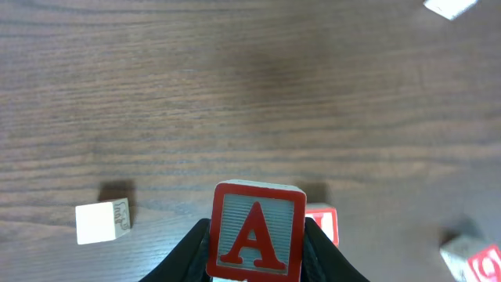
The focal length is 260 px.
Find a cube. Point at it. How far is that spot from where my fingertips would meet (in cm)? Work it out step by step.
Where the fingertips would meet: pixel (250, 231), depth: about 9.5 cm
Cube: pixel (103, 219), depth: about 20.3 cm
Forward = object depth - fingertip depth = 20.3 - 9.5 = 10.8 cm
Right of the fingertips: about -11.9 cm
Down from the fingertips: about 2.9 cm
Straight-line distance = sqrt(forward^2 + right^2 + down^2) = sqrt(10.8^2 + (-11.9)^2 + 2.9^2) = 16.3 cm
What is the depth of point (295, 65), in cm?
25.3
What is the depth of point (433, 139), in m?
0.25
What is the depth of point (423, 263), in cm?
23.7
